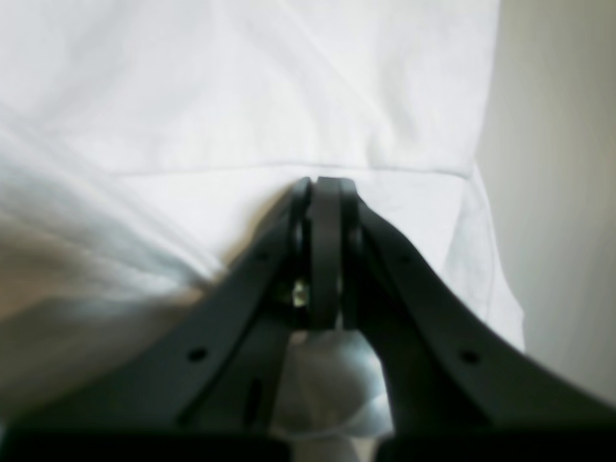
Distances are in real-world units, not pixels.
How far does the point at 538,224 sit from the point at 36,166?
0.242 metres

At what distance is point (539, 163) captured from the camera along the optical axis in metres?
0.213

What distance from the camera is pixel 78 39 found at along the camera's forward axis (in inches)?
3.98

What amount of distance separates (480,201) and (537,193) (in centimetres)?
7.9

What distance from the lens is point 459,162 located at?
152 millimetres

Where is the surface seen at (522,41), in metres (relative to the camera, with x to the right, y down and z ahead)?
(0.134, -0.118, 0.209)

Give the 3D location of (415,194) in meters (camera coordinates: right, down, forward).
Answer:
(0.045, -0.015, 0.145)

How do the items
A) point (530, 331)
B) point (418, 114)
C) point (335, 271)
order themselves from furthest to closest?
point (530, 331) > point (418, 114) > point (335, 271)

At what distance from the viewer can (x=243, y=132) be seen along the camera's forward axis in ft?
0.398

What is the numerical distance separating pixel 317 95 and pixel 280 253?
7.5 centimetres

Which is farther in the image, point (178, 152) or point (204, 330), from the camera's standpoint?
point (178, 152)

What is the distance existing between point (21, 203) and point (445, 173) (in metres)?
0.144

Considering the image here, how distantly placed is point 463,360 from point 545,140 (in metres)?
0.220

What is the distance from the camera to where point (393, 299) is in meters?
0.075

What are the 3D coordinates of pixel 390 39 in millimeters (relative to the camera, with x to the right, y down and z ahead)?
(34, -79, 143)

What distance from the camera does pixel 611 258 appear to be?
0.261 m

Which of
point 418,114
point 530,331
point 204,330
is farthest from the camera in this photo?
point 530,331

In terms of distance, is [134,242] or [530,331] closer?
[134,242]

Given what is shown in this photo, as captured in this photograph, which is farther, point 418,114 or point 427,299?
point 418,114

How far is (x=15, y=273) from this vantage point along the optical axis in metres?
0.086

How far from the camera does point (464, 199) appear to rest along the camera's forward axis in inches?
6.22

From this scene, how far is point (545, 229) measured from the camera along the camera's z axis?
0.214 m

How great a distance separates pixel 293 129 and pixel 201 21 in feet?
0.146
